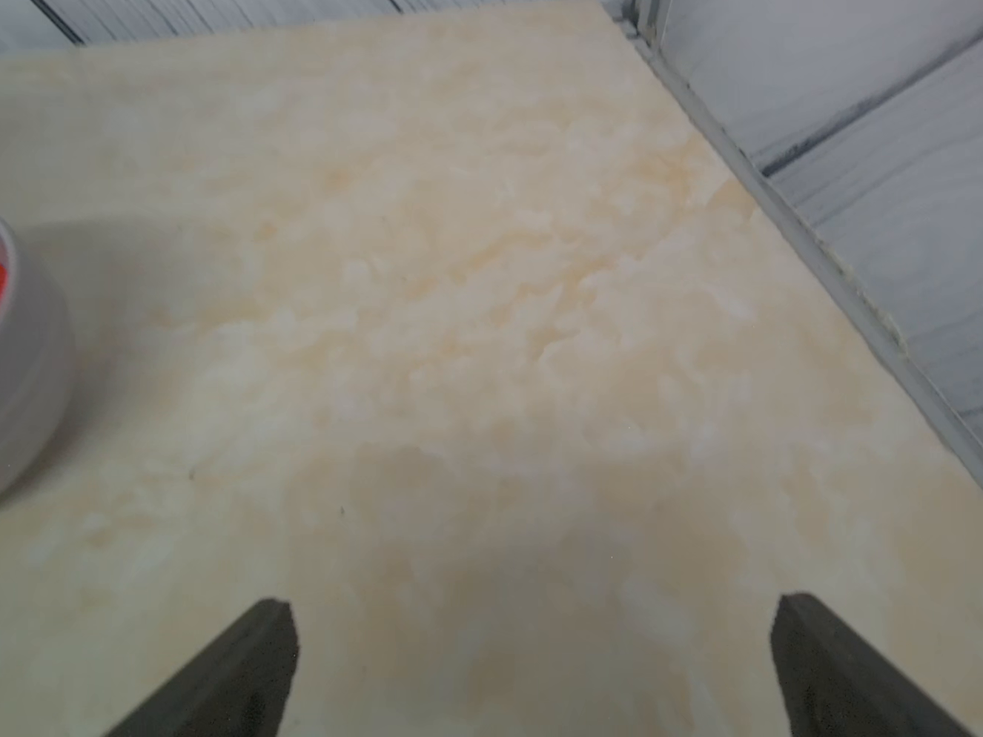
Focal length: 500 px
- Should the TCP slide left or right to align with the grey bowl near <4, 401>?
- left
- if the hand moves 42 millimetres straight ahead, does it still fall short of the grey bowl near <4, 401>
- yes
